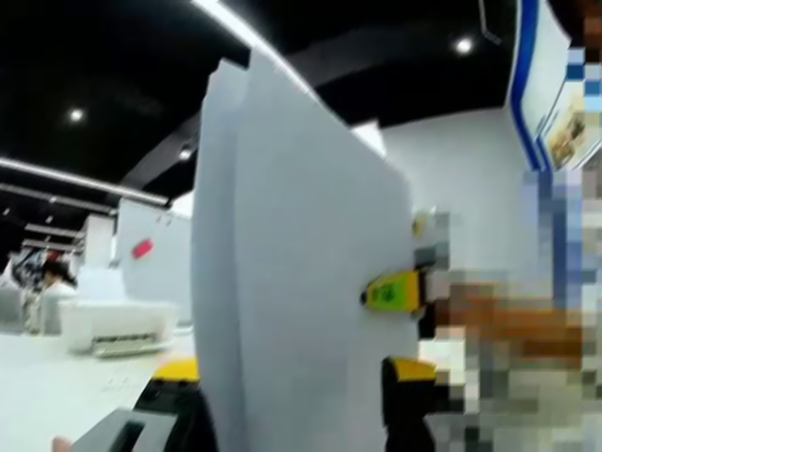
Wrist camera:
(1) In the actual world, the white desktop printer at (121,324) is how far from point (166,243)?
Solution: 65.4 cm
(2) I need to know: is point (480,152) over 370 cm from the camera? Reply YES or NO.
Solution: NO
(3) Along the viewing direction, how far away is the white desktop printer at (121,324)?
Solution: 60.0 cm
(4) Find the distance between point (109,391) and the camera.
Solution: 28.3 cm
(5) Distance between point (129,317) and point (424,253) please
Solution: 82.7 cm
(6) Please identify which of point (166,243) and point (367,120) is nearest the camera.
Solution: point (166,243)
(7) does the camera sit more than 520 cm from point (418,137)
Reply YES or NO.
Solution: NO
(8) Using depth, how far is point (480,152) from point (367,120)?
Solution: 149.7 cm
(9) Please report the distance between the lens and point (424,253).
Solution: 24.0 cm
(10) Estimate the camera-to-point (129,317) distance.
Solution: 62.7 cm
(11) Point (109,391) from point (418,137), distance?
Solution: 304.8 cm
